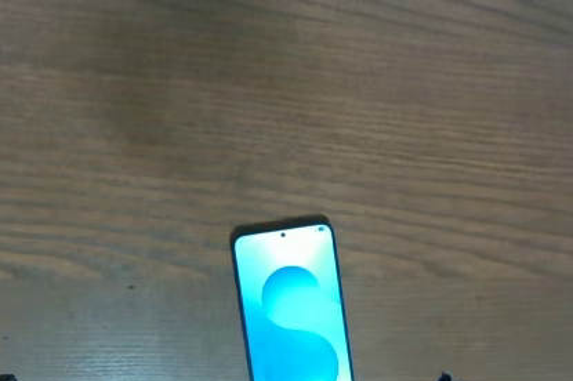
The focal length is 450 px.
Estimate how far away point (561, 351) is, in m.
0.363
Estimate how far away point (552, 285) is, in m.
0.362
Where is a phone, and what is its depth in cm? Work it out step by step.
Location: (292, 305)
Edge pixels: (245, 339), (346, 324)
Apparent span = √((346 − 245)² + (339 − 324)²) = 102 px
Actual span ≈ 7.4 cm
Depth = focal length × actual span ÷ apparent span = 450 × 7.4 ÷ 102 = 32.6 cm
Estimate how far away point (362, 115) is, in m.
0.337
